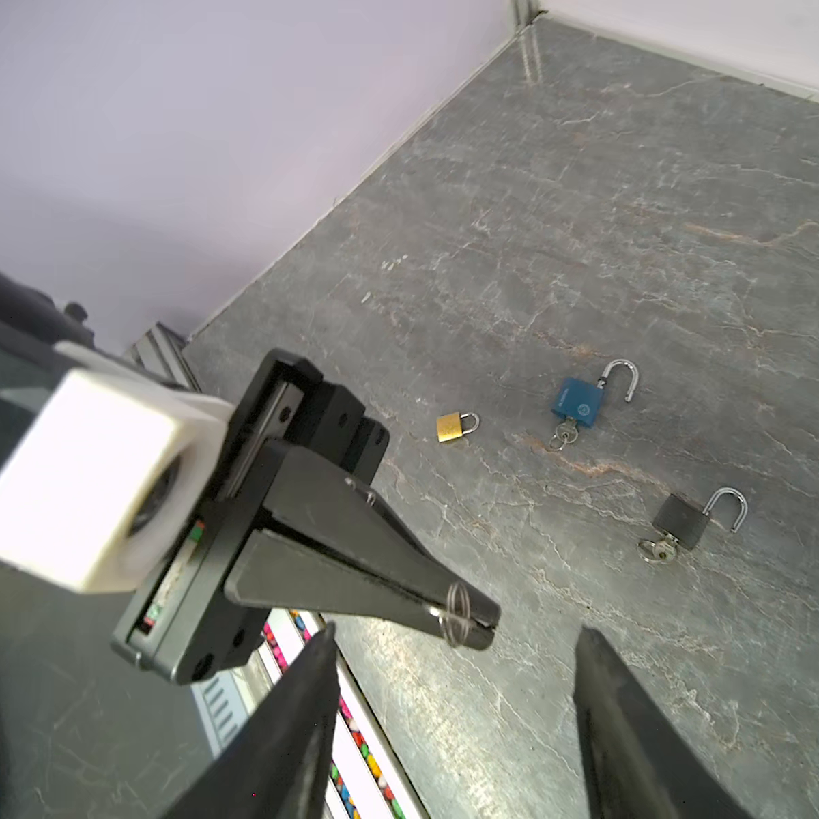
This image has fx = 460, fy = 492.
> Suppose the small brass padlock at 454,430 and the blue padlock at 577,405 switched positions. On which side of the blue padlock at 577,405 would the small brass padlock at 454,430 then be, left or right?
right
> Which would be the incorrect pick if the instruction was 'take the one on the right in this view', the small brass padlock at 454,430 or the blue padlock at 577,405?
the small brass padlock
